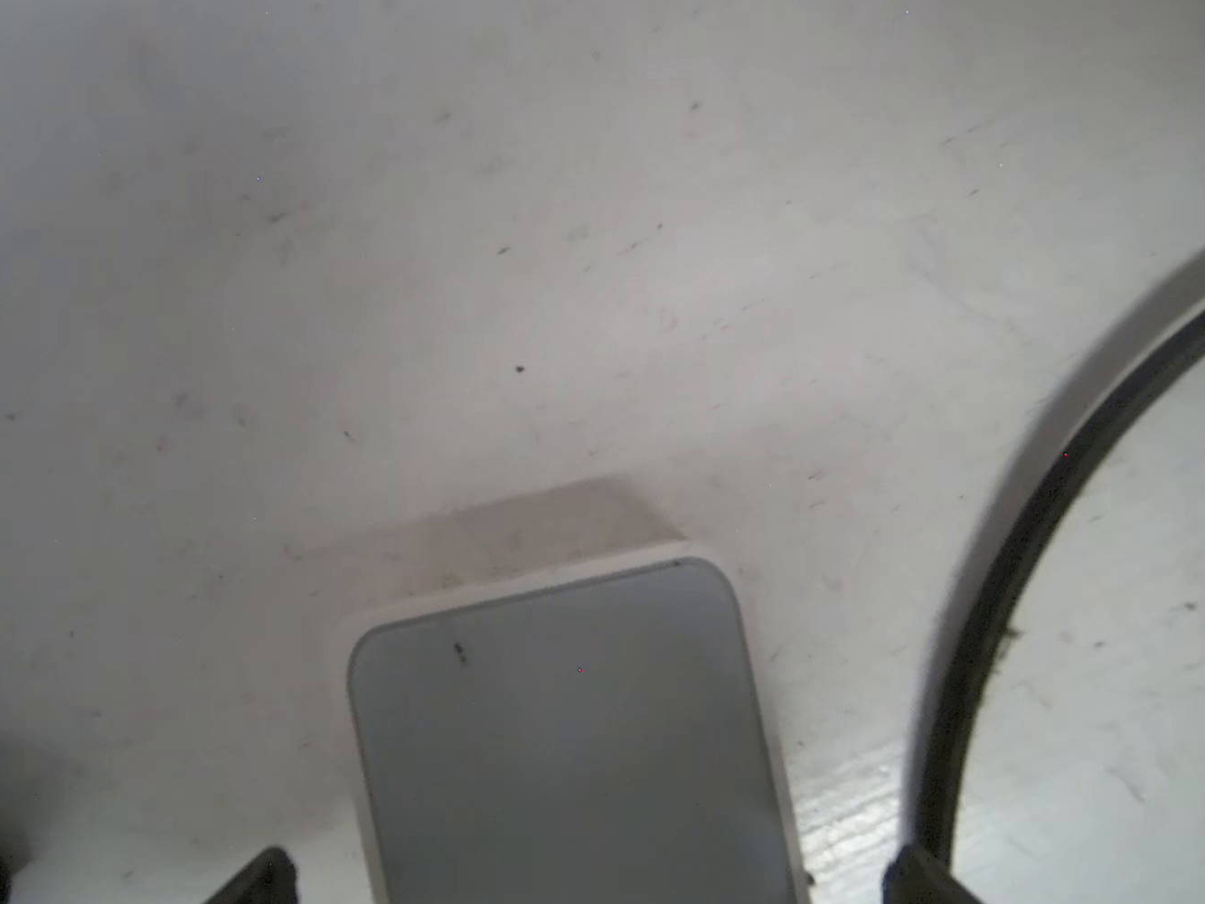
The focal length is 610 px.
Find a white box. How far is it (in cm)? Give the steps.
Location: (548, 711)
Edge pixels: (375, 897), (789, 811)
Apparent size = √((789 - 375)² + (897 - 811)²) = 423 px
Actual size ≈ 6.8 cm
Distance from the camera = focal length · actual size / apparent size = 610 · 6.8 / 423 = 9.8 cm
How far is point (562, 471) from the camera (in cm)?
12.1
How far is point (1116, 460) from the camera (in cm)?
12.1
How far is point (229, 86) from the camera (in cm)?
12.2
